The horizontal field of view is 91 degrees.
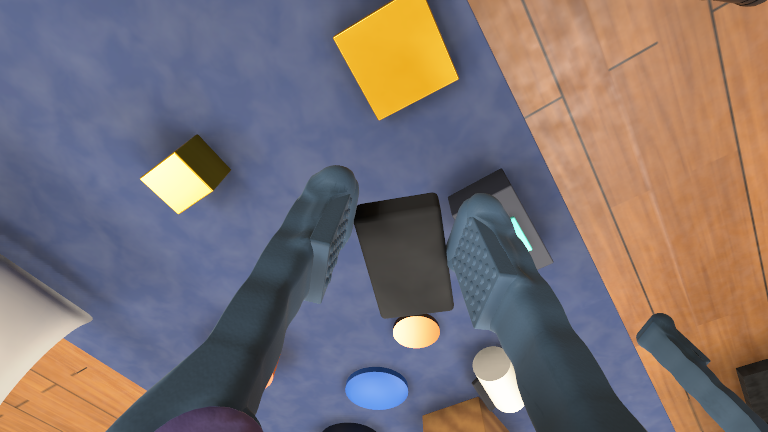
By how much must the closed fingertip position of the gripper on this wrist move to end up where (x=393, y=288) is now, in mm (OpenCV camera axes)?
(-3, 27, 9)

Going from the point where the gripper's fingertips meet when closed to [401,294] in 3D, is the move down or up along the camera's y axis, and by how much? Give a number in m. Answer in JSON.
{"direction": "down", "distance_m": 0.030}

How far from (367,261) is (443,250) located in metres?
0.03

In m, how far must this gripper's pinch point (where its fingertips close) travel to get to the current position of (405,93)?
0.32

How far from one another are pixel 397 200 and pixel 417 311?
4.8 centimetres

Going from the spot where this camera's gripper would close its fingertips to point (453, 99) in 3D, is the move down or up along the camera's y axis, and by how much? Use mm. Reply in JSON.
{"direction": "up", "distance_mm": 138}

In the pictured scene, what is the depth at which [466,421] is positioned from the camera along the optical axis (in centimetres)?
72.9

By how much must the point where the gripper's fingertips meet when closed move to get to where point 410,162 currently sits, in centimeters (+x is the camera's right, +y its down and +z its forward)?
(2.7, -7.0, 35.7)

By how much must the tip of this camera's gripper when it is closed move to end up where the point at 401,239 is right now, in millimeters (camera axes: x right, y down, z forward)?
(-1, 8, -4)

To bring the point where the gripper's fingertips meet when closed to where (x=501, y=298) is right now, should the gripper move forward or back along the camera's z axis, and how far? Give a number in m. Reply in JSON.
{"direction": "back", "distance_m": 0.031}

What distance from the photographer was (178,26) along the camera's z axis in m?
0.41

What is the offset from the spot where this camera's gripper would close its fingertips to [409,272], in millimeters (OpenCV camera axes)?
(2, 20, 5)

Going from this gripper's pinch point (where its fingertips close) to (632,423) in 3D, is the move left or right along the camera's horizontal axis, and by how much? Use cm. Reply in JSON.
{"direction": "right", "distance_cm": 3.9}

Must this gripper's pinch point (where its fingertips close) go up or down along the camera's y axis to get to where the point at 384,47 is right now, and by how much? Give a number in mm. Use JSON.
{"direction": "up", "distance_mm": 175}

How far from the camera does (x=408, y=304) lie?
0.490ft

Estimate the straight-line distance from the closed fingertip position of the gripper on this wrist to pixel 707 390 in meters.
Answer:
0.25

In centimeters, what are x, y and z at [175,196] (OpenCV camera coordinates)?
(-25.2, -2.4, 46.0)

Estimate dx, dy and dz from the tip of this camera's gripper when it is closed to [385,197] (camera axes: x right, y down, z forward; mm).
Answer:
(-5, -26, 386)

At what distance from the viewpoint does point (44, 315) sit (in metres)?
0.56

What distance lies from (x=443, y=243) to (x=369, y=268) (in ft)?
0.09
